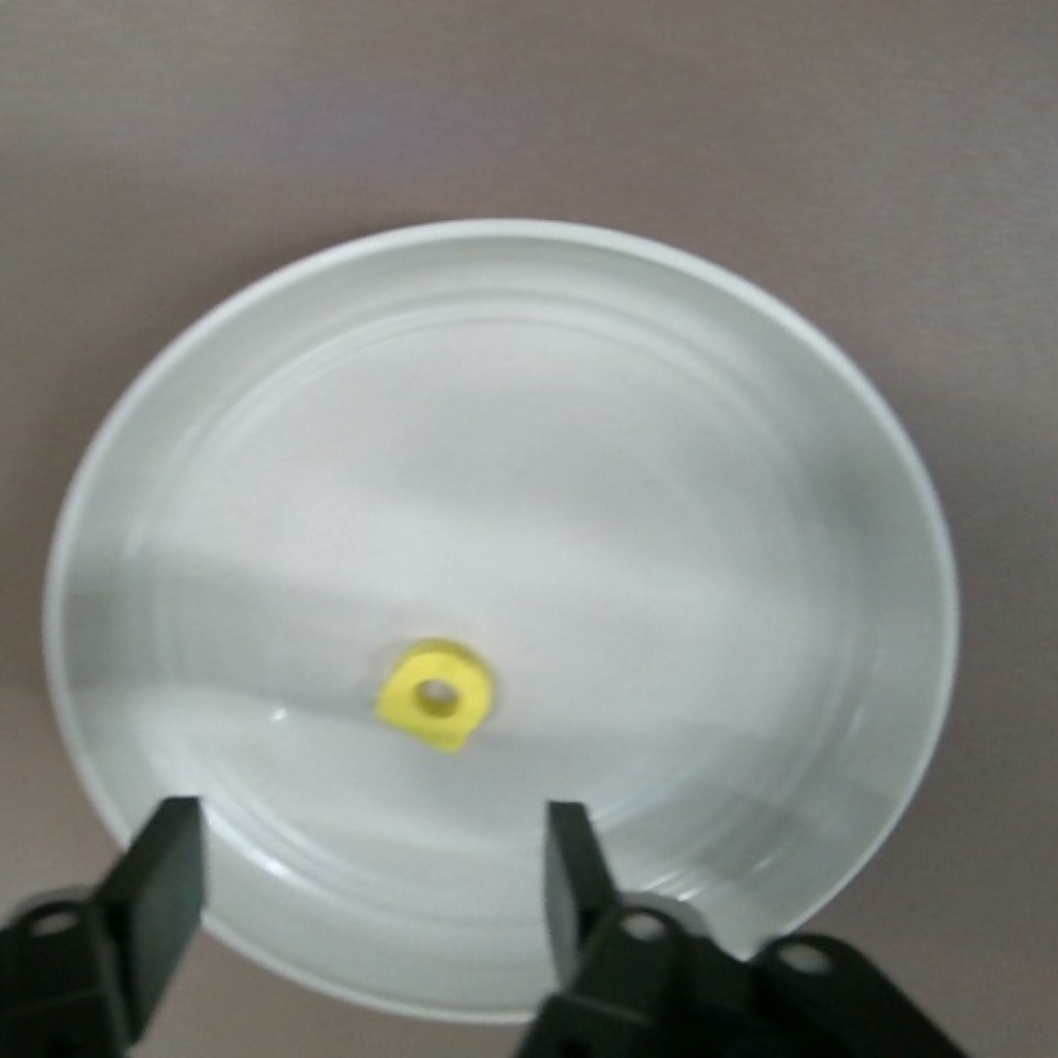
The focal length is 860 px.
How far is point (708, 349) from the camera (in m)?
0.172
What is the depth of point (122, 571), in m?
0.191
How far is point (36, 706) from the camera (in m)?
0.226
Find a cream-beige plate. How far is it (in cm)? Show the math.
Location: (783, 463)
Edges: (66, 744), (929, 482)
Size in the image = √((929 − 66)² + (744 − 482)²) = 902 px
True size ≈ 19.4 cm
Distance from the camera = focal length × true size / size in the image = 860 × 19.4 / 902 = 18.5 cm
